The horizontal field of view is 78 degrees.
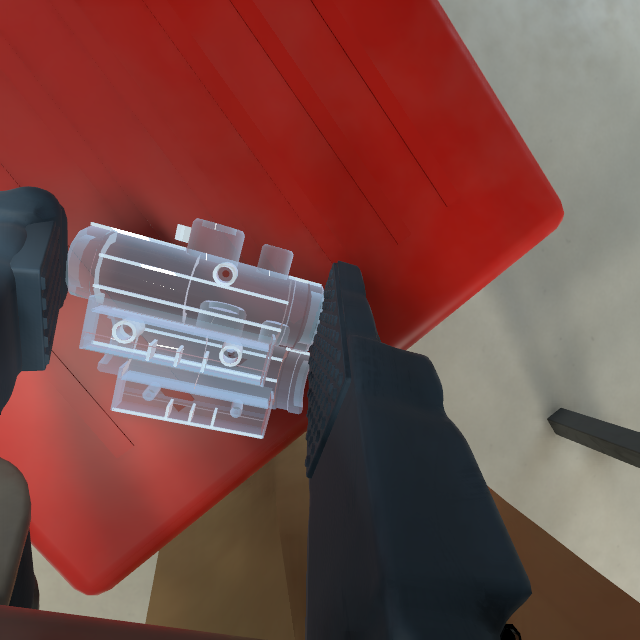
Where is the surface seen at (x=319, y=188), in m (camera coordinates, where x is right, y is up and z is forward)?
(0.000, 0.058, 0.173)

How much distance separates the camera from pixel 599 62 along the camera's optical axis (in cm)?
71.0

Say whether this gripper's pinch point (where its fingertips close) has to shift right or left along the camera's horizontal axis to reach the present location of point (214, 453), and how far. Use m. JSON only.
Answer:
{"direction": "left", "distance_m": 0.045}

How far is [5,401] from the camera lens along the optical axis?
8.2 centimetres

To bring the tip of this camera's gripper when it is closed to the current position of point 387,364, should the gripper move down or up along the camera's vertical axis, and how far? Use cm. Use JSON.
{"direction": "down", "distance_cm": 1.7}

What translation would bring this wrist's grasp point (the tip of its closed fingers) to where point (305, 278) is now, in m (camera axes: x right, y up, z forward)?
(-0.006, 0.010, 0.028)

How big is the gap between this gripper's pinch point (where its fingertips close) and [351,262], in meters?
0.038

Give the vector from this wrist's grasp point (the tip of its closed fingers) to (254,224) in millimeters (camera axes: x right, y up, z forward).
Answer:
(-28, 33, 23)

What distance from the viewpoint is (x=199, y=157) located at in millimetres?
163

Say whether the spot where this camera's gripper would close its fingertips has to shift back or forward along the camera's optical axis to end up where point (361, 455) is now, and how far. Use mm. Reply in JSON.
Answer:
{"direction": "back", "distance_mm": 83}

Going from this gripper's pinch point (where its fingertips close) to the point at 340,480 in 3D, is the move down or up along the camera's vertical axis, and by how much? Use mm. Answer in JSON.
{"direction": "down", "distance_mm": 36}

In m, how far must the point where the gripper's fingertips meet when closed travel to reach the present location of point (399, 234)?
0.059

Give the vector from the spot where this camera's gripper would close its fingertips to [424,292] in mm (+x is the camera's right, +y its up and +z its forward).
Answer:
(49, 5, 38)

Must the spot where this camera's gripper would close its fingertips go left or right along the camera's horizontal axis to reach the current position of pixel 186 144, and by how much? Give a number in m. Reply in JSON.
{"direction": "left", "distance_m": 0.055}

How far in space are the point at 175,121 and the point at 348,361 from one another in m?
0.135

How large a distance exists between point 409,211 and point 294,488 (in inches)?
10.68

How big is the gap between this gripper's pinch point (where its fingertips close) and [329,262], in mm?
35

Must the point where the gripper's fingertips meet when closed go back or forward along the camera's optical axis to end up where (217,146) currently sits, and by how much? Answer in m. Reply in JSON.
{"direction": "forward", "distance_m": 0.020}

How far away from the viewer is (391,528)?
0.161 feet
